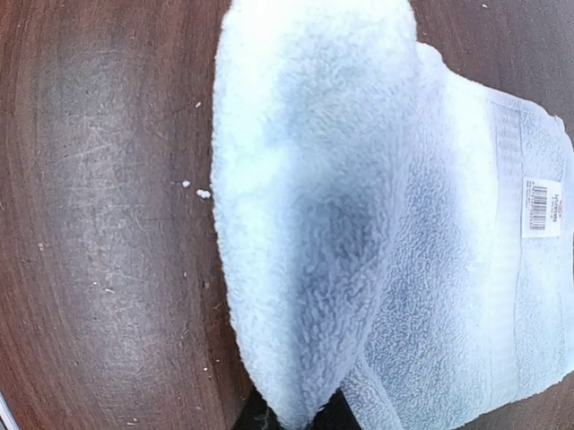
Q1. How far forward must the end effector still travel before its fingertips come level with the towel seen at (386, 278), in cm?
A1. 2.5 centimeters

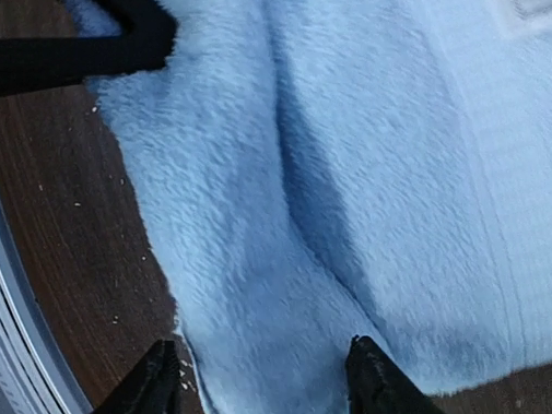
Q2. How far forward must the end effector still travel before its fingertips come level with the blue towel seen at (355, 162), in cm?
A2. 3.8 centimeters

